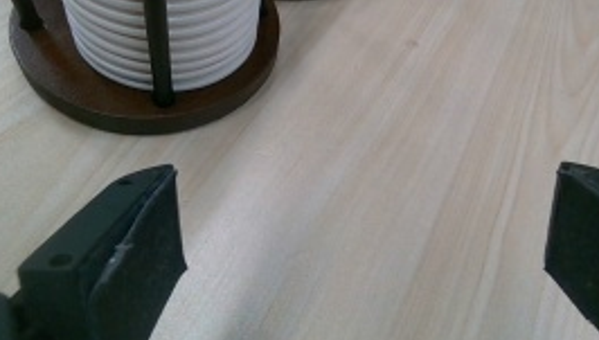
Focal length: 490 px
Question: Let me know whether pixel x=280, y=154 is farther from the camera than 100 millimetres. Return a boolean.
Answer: true

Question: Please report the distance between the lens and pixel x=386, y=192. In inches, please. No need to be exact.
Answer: ~7 inches

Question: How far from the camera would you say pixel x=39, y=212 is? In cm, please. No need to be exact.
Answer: ~17 centimetres

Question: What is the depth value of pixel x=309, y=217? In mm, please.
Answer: ~177 millimetres

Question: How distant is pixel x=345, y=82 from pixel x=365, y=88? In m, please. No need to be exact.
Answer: ~0.01 metres

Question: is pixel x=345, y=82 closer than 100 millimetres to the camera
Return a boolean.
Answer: false

